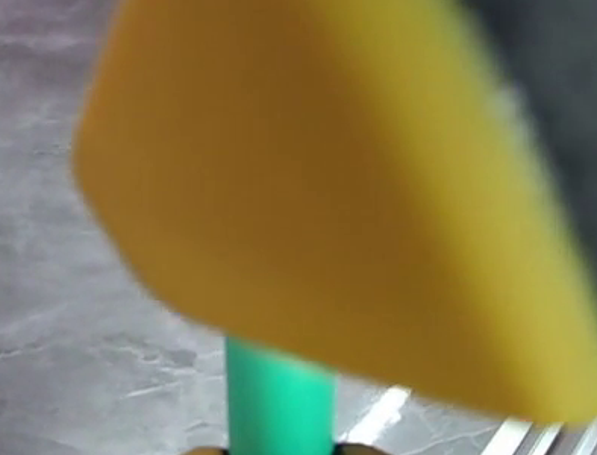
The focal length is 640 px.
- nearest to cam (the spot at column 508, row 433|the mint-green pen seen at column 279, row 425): mint-green pen seen at column 279, row 425
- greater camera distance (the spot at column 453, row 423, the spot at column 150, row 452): spot at column 453, row 423
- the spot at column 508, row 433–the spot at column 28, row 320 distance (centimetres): 19
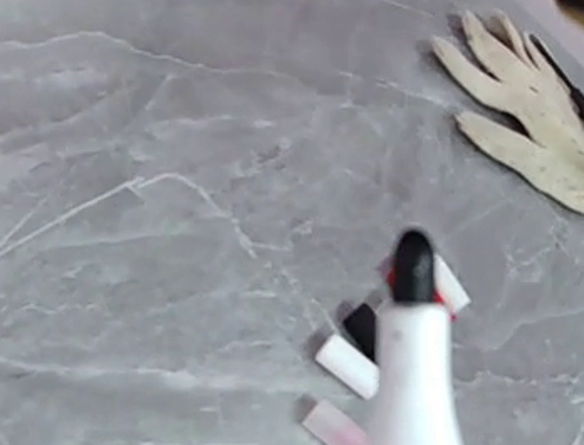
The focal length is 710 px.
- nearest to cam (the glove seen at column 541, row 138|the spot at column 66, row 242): spot at column 66, row 242
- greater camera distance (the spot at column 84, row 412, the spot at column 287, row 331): spot at column 287, row 331
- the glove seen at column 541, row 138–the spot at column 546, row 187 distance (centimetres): 4
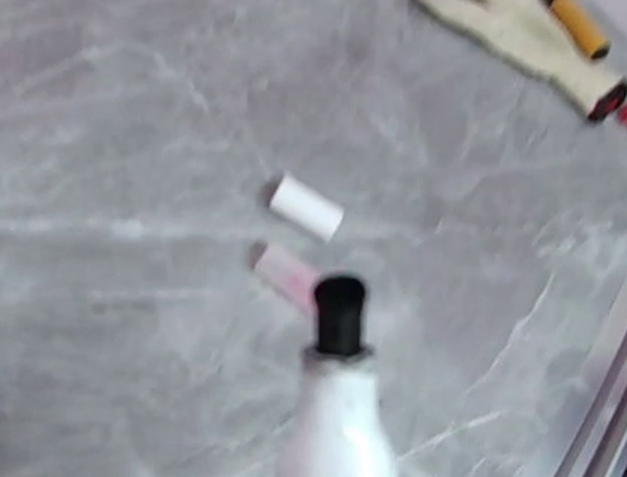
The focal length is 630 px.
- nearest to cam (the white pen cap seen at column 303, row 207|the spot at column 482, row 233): white pen cap seen at column 303, row 207
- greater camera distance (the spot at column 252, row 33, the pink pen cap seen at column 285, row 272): spot at column 252, row 33
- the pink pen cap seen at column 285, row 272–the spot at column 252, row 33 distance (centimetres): 14
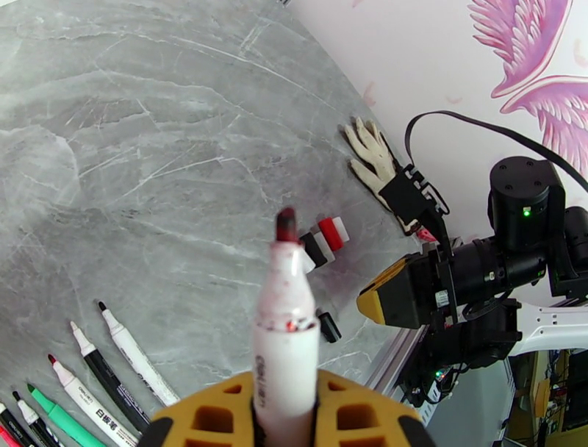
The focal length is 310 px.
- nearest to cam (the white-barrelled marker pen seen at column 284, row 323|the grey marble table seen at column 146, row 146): white-barrelled marker pen
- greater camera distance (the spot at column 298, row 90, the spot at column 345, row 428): spot at column 298, row 90
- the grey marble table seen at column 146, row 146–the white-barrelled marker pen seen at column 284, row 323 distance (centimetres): 27
